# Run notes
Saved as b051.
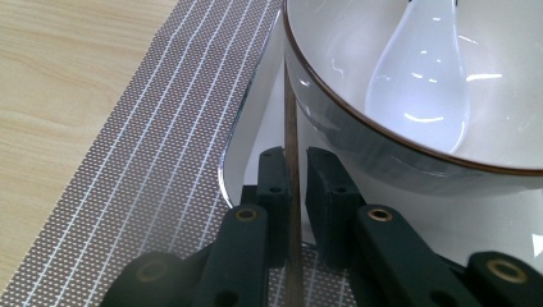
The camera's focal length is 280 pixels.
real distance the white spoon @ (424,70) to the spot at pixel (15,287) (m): 0.20
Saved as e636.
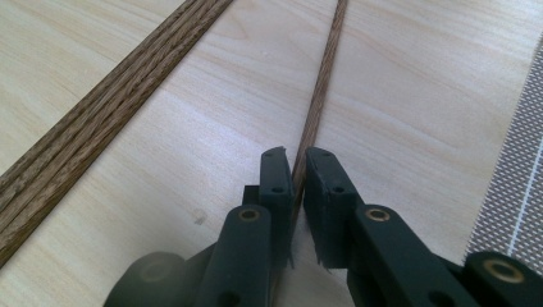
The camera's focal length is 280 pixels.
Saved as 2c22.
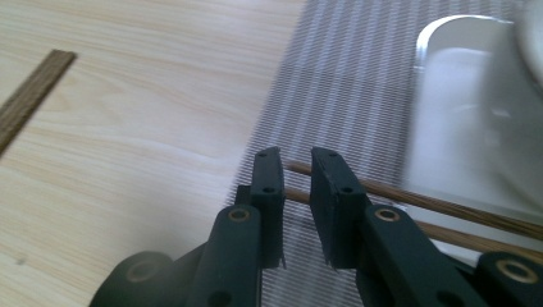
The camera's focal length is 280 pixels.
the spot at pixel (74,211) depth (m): 0.15
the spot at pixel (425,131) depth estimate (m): 0.15
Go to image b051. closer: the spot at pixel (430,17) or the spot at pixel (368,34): spot at pixel (430,17)
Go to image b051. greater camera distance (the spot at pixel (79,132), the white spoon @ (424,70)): spot at pixel (79,132)
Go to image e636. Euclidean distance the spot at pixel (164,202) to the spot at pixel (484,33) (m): 0.17
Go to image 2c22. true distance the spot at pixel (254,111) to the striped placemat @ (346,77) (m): 0.06
